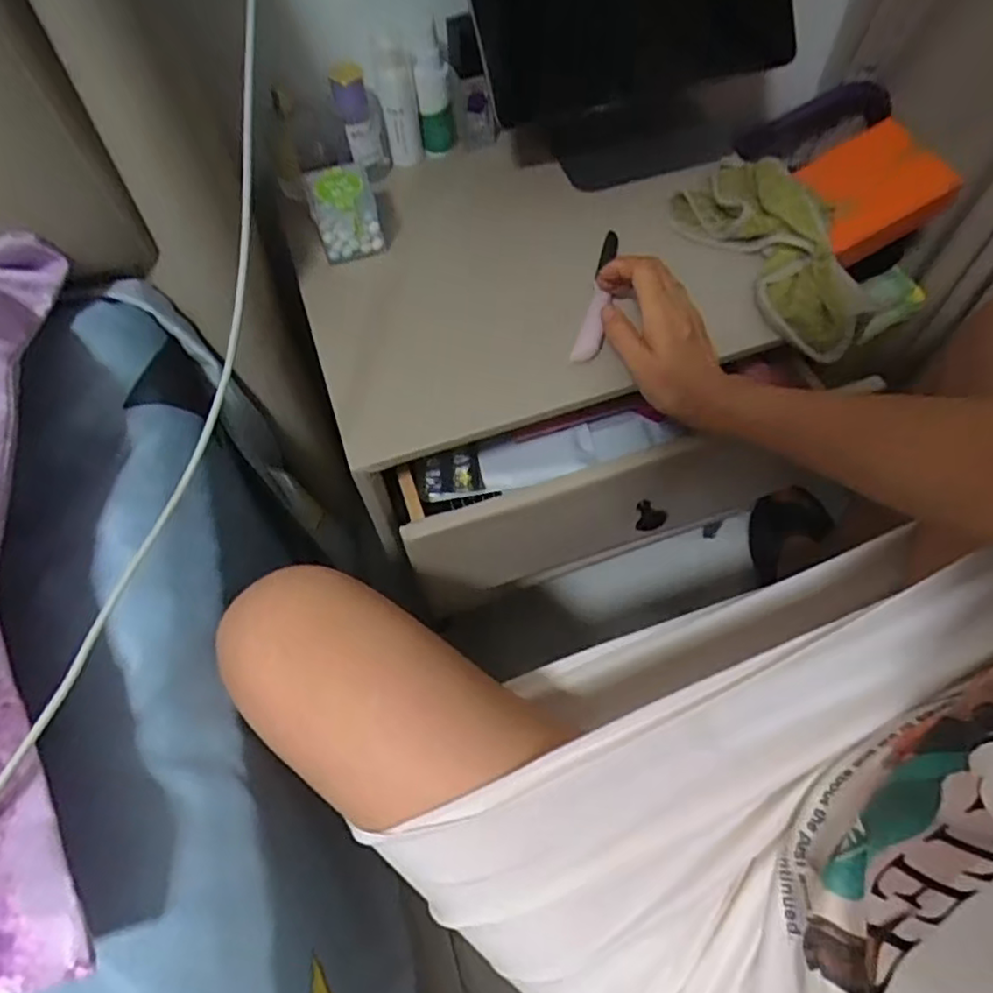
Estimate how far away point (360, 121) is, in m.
0.596
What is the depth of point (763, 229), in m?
0.545
